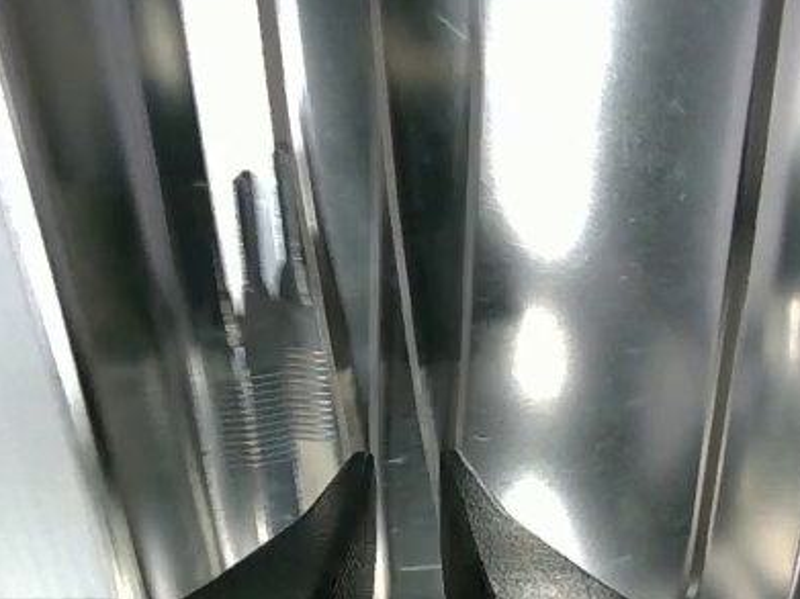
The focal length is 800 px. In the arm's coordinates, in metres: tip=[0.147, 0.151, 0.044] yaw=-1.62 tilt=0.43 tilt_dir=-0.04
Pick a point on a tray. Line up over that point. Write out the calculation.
Tray: at (647, 191)
Where the gripper would land: (408, 406)
Error right in the picture: about 0.047 m
Error up in the picture: about 0.047 m
Picture right, in the arm's axes = (cos(yaw), sin(yaw)) = (cos(-1.62), sin(-1.62)) = (-0.049, -0.999)
Picture up, in the arm's axes = (-sin(yaw), cos(yaw)) = (0.999, -0.049)
Move = error right * picture right + error up * picture up = 0.047 * (-0.049, -0.999) + 0.047 * (0.999, -0.049) = (0.045, -0.049) m
New position = tip + move = (0.147, 0.151) + (0.045, -0.049) = (0.192, 0.102) m
Distance to move = sqrt(0.045^2 + (-0.049)^2) = 0.067 m
Already lined up (within 0.02 m)? 0.067 >= 0.02, so no
